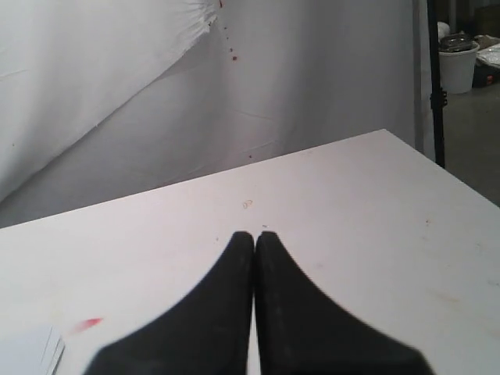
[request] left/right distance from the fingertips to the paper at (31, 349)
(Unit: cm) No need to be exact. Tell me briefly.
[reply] 22 cm to the left to line up with the paper at (31, 349).
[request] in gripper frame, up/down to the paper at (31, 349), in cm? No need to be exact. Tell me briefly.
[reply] About 23 cm down.
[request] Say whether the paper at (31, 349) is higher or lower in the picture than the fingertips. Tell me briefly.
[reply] The paper at (31, 349) is lower in the picture.
